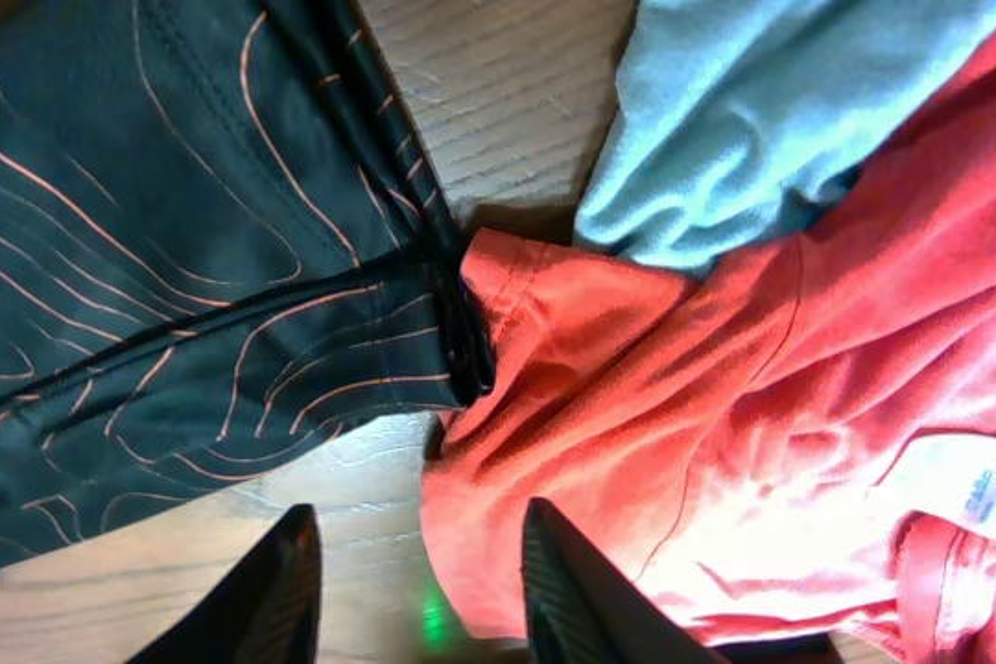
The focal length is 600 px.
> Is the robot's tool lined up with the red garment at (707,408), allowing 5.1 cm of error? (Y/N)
N
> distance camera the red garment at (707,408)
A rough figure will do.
Roughly 17 cm
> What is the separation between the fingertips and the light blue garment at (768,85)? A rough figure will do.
Roughly 12 cm
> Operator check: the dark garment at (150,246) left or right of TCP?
Left
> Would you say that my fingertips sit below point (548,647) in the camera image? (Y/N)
N
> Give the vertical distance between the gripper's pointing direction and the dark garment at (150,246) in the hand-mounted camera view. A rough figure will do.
2 cm up
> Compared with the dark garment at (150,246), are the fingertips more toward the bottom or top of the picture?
Bottom
